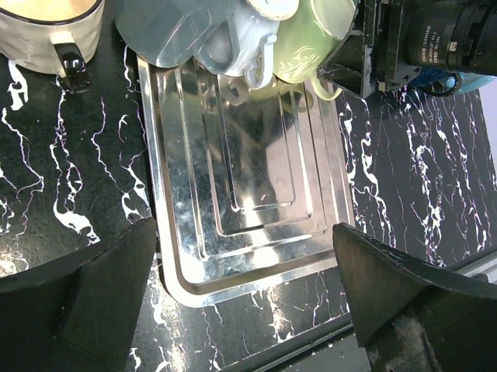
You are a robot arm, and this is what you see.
Depth estimate for the pale blue mug at (241, 39), please.
A: 43.0 cm
B: 29.7 cm

B

If we only count the gripper's forward direction, how far is the green mug at (307, 46) from the fingertips?
A: 24.8 cm
B: 11.5 cm
C: 53.5 cm

A

remaining fingertip advance to the grey tumbler at (167, 31)?
A: 18.7 cm
B: 9.5 cm

A

Sighting down the gripper, is the green mug at (307, 46) within 3 cm of that line?
A: Yes
B: No

B

Where does the grey tumbler at (167, 31) sit, left or right, with respect to the gripper?
A: left
B: right

A

